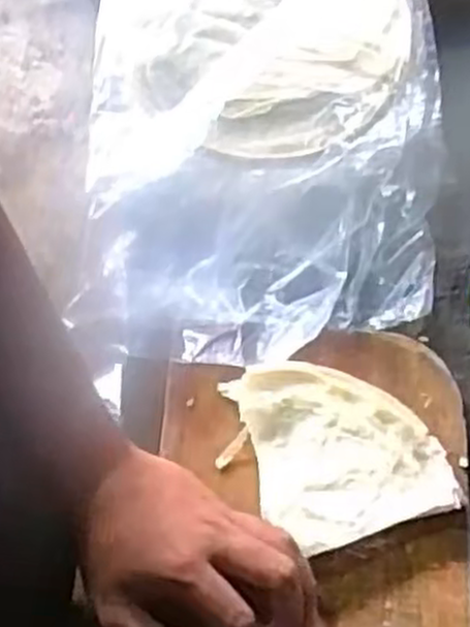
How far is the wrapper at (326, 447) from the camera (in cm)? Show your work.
Edges: (292, 360), (354, 544)
Real size: about 11.8 cm
Apparent size = sqrt((354 - 292)^2 + (544 - 360)^2) = 194 px
Focal length: about 820 px
Depth = focal length * real size / apparent size = 820 * 11.8 / 194 = 49.9 cm
